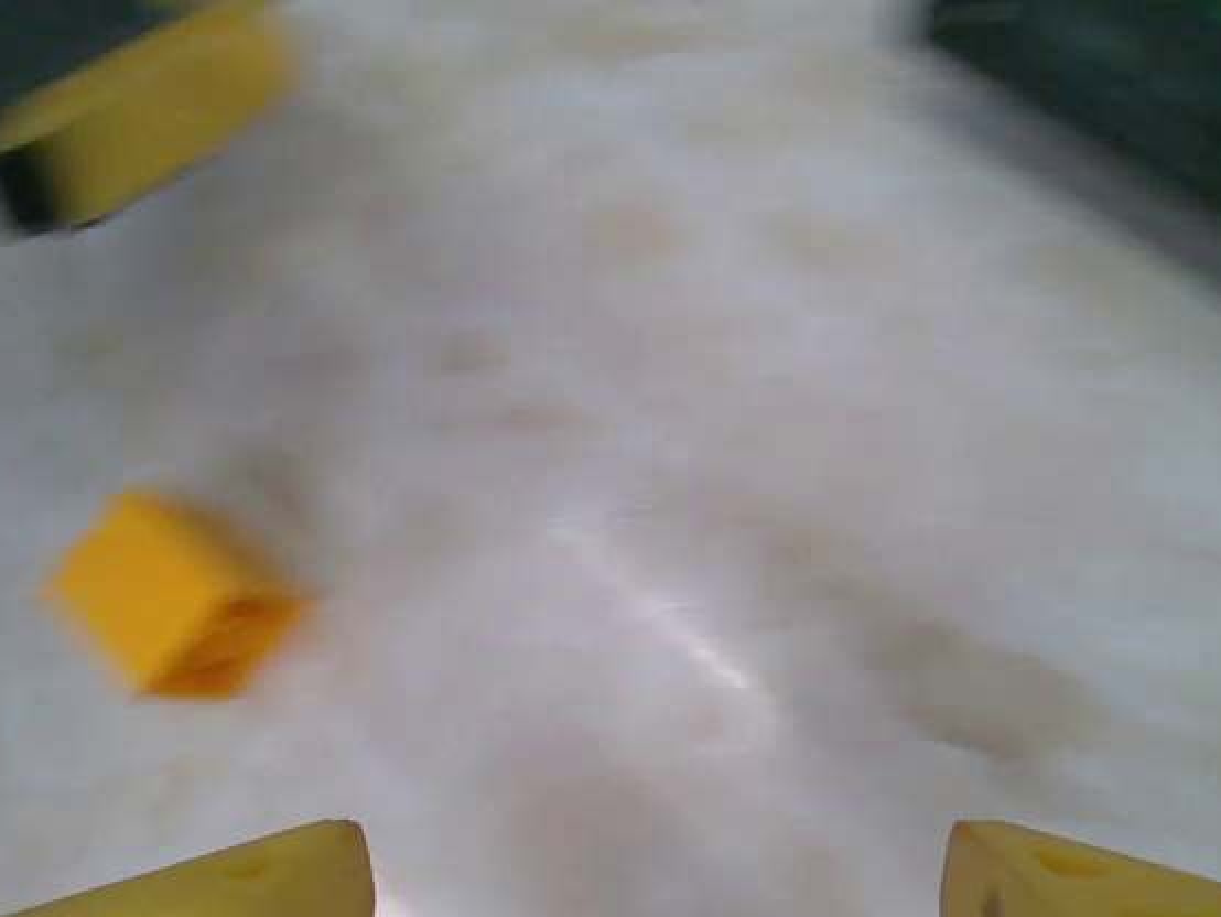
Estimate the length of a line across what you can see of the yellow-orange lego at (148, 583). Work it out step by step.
Real span ≈ 4.8 cm
Opposite edges: (88, 534), (254, 669)
Span in pixels = √((254 − 88)² + (669 − 534)²) = 214 px
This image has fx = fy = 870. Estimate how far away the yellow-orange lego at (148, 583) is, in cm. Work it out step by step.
Distance = focal length × real span / span in pixels = 870 × 4.8 / 214 = 19.5 cm
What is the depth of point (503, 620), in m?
0.203
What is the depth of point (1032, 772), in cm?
17.4
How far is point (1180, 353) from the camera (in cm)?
18.5
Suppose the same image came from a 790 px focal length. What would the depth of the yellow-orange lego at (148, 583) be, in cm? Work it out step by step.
Distance = focal length × real span / span in pixels = 790 × 4.8 / 214 = 17.7 cm
